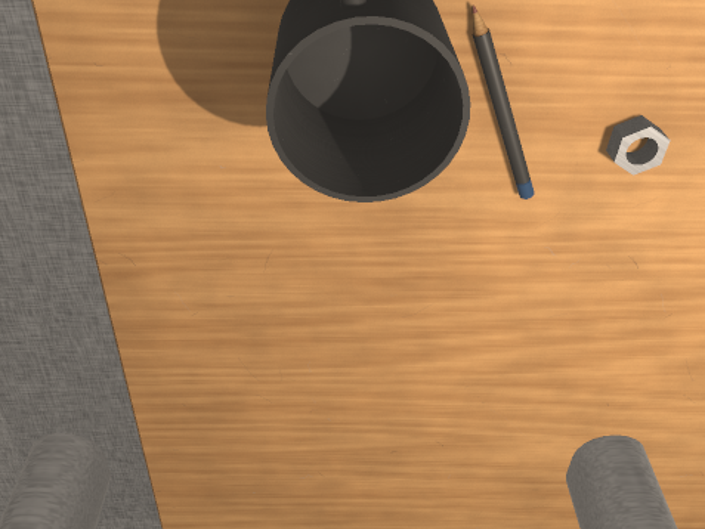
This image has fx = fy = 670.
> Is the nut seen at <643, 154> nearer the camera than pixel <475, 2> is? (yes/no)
No
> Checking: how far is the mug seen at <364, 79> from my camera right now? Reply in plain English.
Relative to the camera, the mug seen at <364, 79> sits at a depth of 0.336 metres.
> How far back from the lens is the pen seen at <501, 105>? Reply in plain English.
The distance between the lens and the pen seen at <501, 105> is 0.342 metres.
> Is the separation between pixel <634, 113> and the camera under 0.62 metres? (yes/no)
Yes
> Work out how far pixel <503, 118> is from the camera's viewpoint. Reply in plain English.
Pixel <503, 118> sits 0.347 metres from the camera.
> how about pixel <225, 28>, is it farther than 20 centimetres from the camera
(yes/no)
Yes
